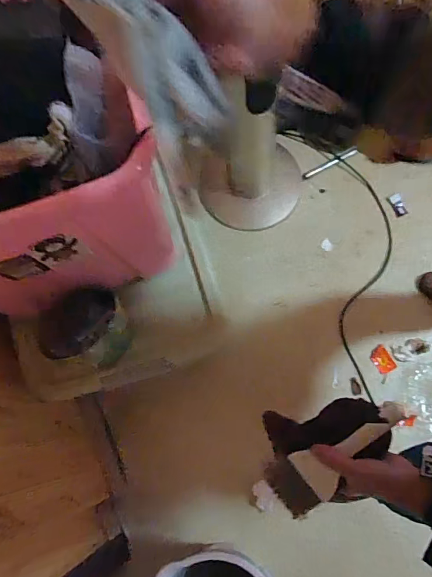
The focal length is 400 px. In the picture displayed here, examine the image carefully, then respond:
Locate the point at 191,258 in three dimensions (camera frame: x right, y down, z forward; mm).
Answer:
(-44, -54, 841)

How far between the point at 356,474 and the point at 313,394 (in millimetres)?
611

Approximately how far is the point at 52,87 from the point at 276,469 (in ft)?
2.044

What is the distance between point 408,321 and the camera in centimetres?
111.5

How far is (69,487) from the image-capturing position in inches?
32.17

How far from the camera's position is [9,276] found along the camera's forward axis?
0.633m

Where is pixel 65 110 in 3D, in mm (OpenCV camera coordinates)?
(-191, -224, 579)

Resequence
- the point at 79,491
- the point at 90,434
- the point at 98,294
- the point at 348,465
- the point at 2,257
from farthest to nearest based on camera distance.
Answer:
the point at 90,434 → the point at 79,491 → the point at 98,294 → the point at 2,257 → the point at 348,465

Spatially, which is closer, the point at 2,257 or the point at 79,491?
the point at 2,257

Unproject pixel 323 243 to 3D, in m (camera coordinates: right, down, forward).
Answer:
(0.333, -0.130, 1.214)

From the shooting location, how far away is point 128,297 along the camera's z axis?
79.9cm

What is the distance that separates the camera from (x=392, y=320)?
1126 millimetres

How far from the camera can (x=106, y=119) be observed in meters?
0.586

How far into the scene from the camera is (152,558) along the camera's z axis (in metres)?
1.026

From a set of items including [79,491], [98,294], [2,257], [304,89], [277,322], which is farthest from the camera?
[277,322]

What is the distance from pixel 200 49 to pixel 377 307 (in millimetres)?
1004

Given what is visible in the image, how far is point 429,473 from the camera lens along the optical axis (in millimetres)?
385

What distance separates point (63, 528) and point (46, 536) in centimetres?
5.1

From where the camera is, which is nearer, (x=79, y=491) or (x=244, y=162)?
(x=79, y=491)

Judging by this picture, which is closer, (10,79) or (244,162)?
(10,79)

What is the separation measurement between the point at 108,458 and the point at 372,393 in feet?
2.388

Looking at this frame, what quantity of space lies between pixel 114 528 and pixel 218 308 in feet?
2.248

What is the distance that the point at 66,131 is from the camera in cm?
59.2
